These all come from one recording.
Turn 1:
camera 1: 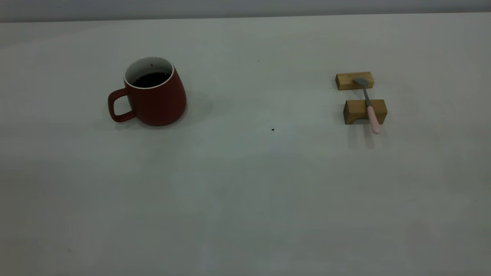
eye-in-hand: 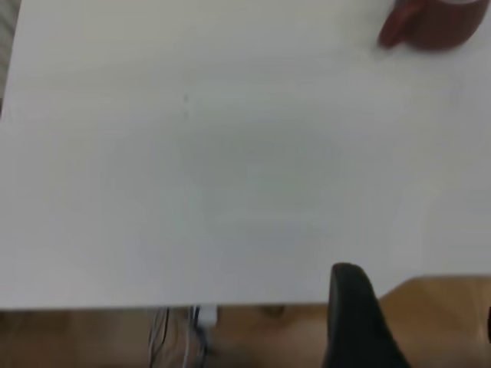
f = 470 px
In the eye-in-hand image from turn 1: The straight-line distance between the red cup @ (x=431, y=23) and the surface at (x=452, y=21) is 2 cm.
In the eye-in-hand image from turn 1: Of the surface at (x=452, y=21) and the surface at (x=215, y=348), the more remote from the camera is the surface at (x=215, y=348).
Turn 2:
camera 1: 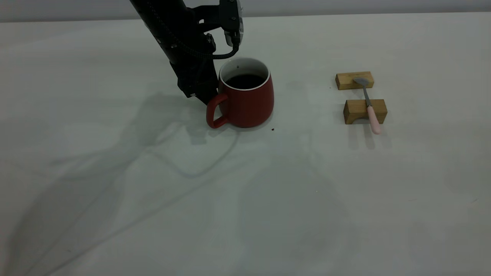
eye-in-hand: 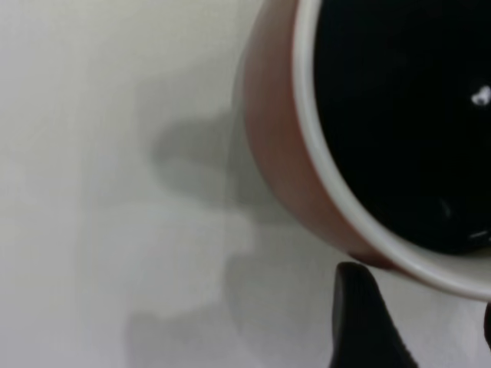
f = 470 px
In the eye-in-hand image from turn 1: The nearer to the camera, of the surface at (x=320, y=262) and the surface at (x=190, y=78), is the surface at (x=320, y=262).
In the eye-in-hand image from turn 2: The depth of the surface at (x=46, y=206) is 17 cm.
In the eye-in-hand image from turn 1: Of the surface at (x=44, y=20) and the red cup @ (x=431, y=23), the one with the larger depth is the surface at (x=44, y=20).
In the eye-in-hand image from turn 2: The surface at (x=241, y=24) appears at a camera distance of 17 cm.
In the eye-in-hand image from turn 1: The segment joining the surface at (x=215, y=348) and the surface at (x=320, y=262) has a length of 81 cm.
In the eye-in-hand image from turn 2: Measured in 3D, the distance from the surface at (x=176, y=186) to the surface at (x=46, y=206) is 5 cm.
